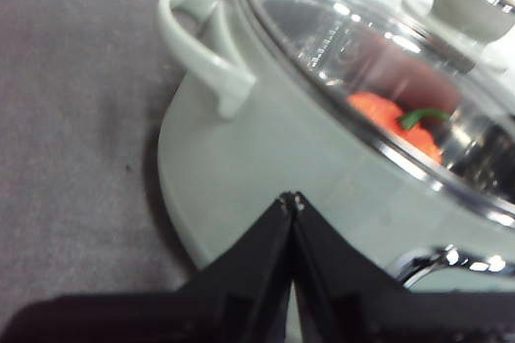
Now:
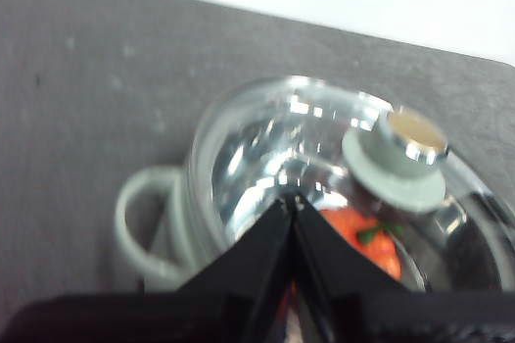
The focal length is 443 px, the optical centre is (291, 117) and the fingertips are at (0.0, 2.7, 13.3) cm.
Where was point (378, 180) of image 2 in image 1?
[447, 31]
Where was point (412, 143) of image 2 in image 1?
out of view
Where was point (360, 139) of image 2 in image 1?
[423, 4]
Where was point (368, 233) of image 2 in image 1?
[410, 118]
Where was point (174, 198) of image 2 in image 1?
[219, 17]
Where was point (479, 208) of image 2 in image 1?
out of view
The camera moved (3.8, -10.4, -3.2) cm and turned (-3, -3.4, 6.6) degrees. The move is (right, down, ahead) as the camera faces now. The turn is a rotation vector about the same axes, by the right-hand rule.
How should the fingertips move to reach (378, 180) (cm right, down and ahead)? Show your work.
Match in image 1: (447, 31)
Lens distortion: small
With the camera's turn undone = (447, 31) rotated by (3, 3.4, -6.6) degrees = (467, -15)
Parallax in y = -15 − 180 = -195 px
Pixels from centre = -15 − 117 = -132 px
Depth = (focal length × move down − pixels from centre × move ahead) ÷ parallax = (443 × (-10.4) − (-132) × (-3.2)) ÷ (-195) = (-4607.2 − 422.4) ÷ (-195) = -5029.6 ÷ (-195) = 25.8 cm
Right of the camera = (x − centre x) × depth ÷ focal length = (378 − 291) × 25.8 ÷ 443 = 5.1 cm
Down from the camera = (y − centre y) × depth ÷ focal length = (180 − 117) × 25.8 ÷ 443 = 3.7 cm
From the fingertips = (right, down, depth) − fingertips = (5.1, 3.7, 25.8) − (0.0, 2.7, 13.3) = (5.1, 1.0, 12.5) cm
Between the fingers? no
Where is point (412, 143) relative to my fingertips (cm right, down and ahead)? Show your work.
Match in image 1: out of view, so can't triangulate
Depth ≈ 25.1 cm
Right of the camera = (x − centre x) × depth ÷ focal length = (412 − 291) × 25.1 ÷ 443 = 6.9 cm
Down from the camera = (y − centre y) × depth ÷ focal length = (143 − 117) × 25.1 ÷ 443 = 1.5 cm
From the fingertips = (right, down, depth) − fingertips = (6.9, 1.5, 25.1) − (0.0, 2.7, 13.3) = (6.9, -1.2, 11.8) cm
Between the fingers? no
